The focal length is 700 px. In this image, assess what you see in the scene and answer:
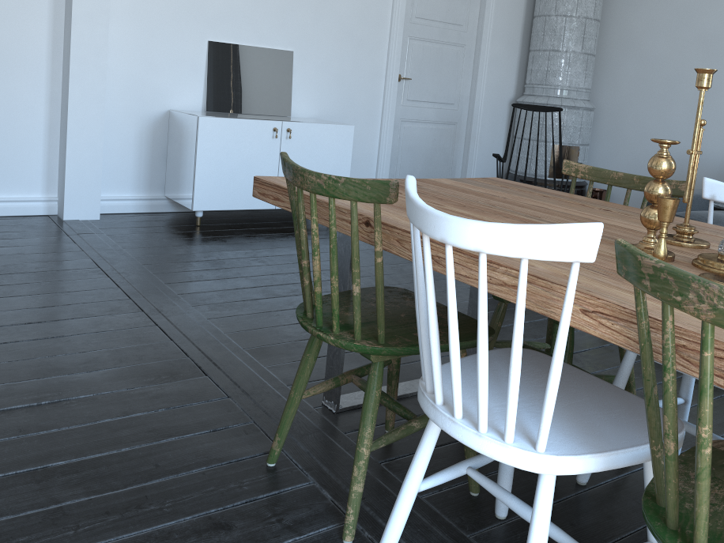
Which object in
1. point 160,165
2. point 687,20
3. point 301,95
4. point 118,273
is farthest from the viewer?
point 687,20

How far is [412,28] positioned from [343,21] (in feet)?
2.49

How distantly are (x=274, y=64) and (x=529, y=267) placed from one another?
427 cm

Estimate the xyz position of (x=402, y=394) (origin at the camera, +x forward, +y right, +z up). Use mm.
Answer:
(2386, 135, -403)

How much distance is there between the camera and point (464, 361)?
1.55 m

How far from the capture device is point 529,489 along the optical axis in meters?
1.93

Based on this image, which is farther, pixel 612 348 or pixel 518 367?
pixel 612 348

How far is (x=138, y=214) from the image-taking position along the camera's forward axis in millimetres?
4797

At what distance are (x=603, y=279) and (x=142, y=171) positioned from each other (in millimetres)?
4126

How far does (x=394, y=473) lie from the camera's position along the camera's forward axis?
194cm

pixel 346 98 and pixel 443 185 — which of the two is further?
pixel 346 98

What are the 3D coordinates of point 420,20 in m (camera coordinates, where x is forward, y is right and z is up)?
(5.84, 0.51, 2.18)

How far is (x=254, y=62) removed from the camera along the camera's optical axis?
501cm

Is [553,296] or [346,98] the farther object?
[346,98]

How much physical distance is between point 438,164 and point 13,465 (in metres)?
5.06

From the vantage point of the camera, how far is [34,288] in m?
3.09

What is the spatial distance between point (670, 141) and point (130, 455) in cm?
152

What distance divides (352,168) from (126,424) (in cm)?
400

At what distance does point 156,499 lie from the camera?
1.73 m

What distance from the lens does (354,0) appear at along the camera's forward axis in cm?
536

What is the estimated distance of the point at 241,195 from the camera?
4.66 m

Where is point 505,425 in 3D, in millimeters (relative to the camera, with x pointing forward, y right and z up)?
(1204, 238, -253)

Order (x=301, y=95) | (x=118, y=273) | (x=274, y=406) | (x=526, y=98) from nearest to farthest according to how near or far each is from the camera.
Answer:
(x=274, y=406)
(x=118, y=273)
(x=301, y=95)
(x=526, y=98)
